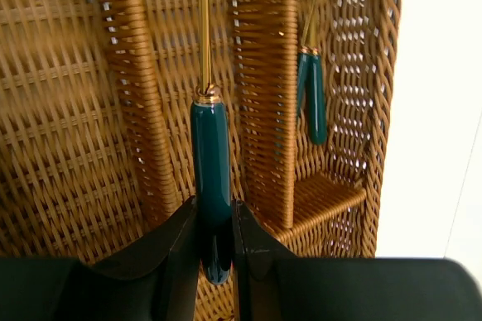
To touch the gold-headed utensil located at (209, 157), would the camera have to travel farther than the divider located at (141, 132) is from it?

no

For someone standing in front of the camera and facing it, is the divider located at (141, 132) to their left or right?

right

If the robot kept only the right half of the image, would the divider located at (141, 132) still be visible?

no

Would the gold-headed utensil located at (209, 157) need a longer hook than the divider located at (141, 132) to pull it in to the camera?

no

